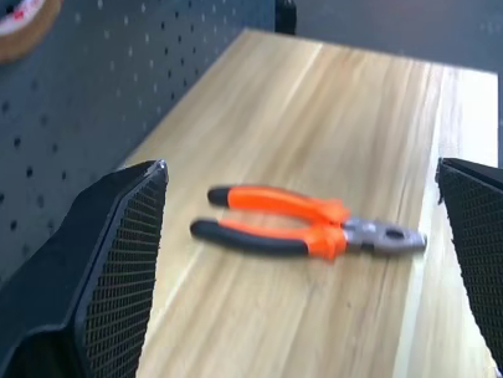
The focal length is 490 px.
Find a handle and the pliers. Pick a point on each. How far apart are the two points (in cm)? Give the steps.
Handle: pixel (268, 199), depth ≈ 35.4 cm
Pliers: pixel (334, 233), depth ≈ 32.3 cm
Offset in the image plane ≈ 4.6 cm
Depth offset = 35.4 - 32.3 = 3.1 cm
Distance = √(offset in the image plane² + depth offset²) = √(4.6² + 3.1²) = 5.5 cm
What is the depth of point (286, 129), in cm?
43.6
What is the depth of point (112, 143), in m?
0.386
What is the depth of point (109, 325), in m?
0.068
